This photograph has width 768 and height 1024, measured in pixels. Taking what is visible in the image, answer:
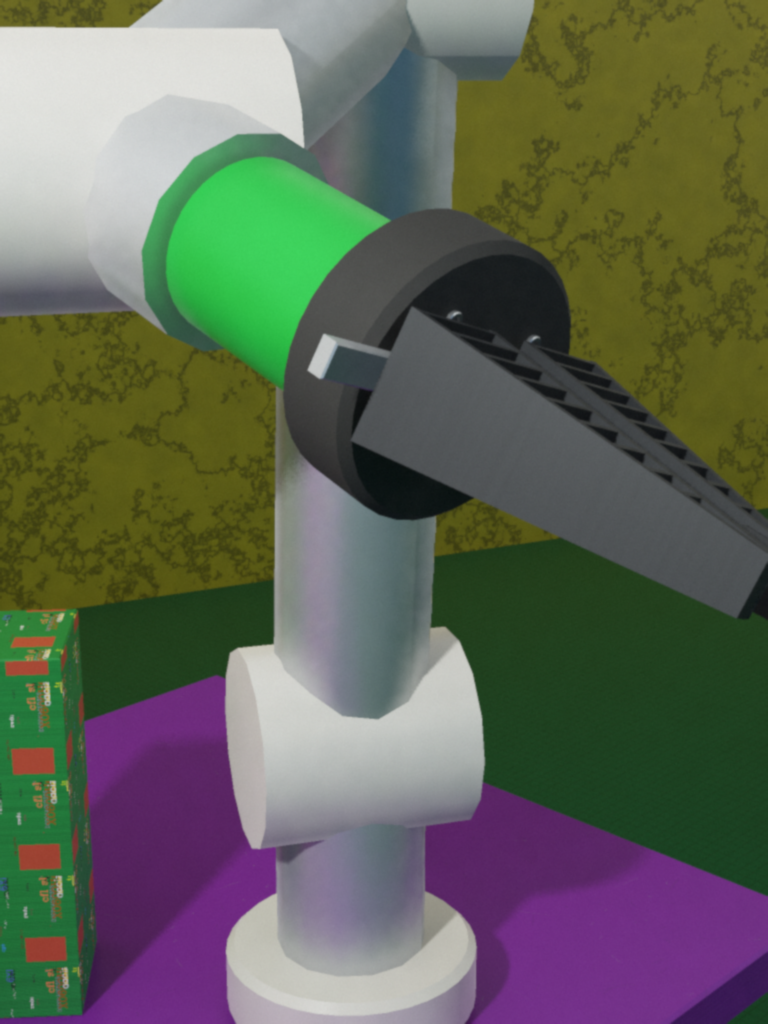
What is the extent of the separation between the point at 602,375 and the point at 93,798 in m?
0.662

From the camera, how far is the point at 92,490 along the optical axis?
10.989ft

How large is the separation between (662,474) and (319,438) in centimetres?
9.6

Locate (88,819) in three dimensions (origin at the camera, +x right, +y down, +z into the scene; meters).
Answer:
(-0.154, 0.160, 0.822)

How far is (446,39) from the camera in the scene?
0.603m

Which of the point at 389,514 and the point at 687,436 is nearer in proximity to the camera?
the point at 389,514

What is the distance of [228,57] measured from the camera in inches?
20.12

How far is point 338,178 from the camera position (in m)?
0.621

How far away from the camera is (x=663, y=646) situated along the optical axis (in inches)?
124.95

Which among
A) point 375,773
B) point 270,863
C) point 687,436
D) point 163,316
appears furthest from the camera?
point 687,436

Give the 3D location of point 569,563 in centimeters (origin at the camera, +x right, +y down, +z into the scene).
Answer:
(43.5, 12.1, 370.0)

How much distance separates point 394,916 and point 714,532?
0.444 m

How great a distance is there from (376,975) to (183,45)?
1.470ft

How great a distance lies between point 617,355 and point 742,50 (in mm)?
782

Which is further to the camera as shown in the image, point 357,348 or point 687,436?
point 687,436

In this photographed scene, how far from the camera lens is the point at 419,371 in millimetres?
389

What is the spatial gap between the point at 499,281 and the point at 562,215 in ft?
10.959

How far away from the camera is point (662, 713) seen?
2847 mm

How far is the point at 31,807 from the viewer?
2.457ft

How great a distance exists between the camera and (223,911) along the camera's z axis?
0.878 m

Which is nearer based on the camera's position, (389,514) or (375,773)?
(389,514)

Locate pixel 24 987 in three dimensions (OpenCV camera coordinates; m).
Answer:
(-0.177, 0.234, 0.775)

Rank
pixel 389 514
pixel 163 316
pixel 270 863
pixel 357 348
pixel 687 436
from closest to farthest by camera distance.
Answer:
1. pixel 357 348
2. pixel 389 514
3. pixel 163 316
4. pixel 270 863
5. pixel 687 436
